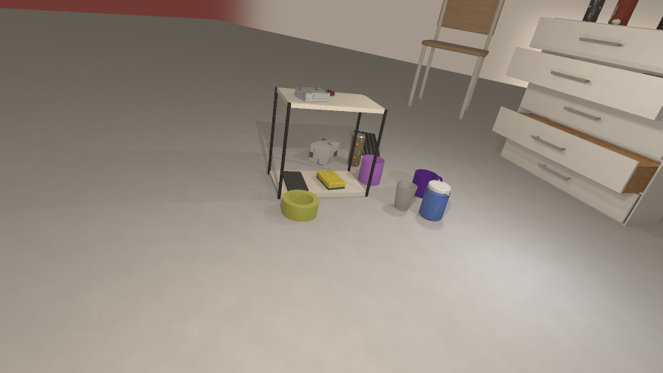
- distance from camera to the mug near column 367, row 167: 4.5 feet
- the phone near column 294, row 180 z distance from camera: 4.2 feet
- distant one of the sponge near column 331, row 180, the box near column 312, row 95: the sponge
- depth at the surface at column 279, row 172: 4.4 feet
- the surface at column 83, row 173 observed depth: 3.7 feet
- measured depth of the surface at column 317, row 174: 4.4 feet
- lens-to-surface at column 310, row 212 distance: 3.6 feet
